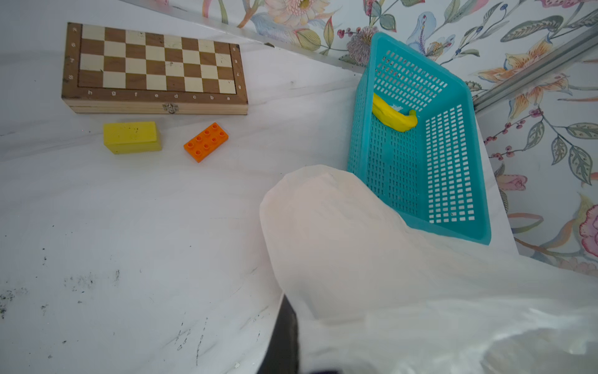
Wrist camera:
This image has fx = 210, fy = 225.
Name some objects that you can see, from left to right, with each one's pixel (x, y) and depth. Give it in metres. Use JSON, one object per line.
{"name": "yellow block", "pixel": [124, 138], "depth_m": 0.280}
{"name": "orange toy brick", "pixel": [199, 147], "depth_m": 0.329}
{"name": "yellow toy banana", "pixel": [388, 116], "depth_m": 0.468}
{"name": "teal plastic basket", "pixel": [430, 173], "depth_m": 0.469}

